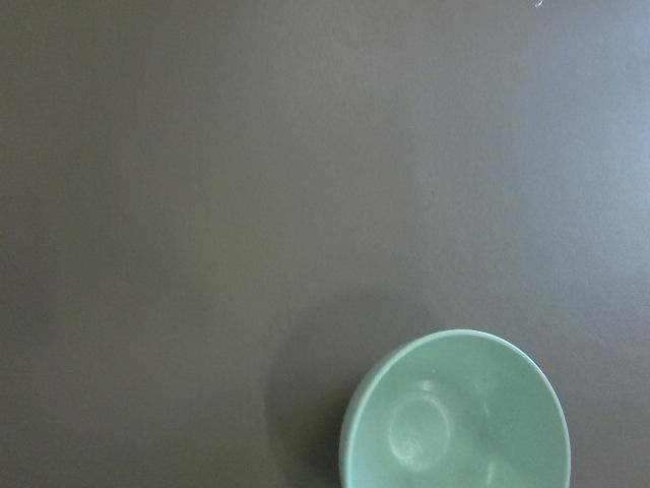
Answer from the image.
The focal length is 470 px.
From where the picture was taken, pixel 531,306 is about 34 cm away.
From the viewpoint of this photo, pixel 120,49 is 27 cm away.
A string stretched from pixel 531,306 to pixel 241,307 would measure 20 cm.
The vector from pixel 459,50 to pixel 462,294 has a length of 18 cm.
From the lens, pixel 462,294 is about 32 cm away.
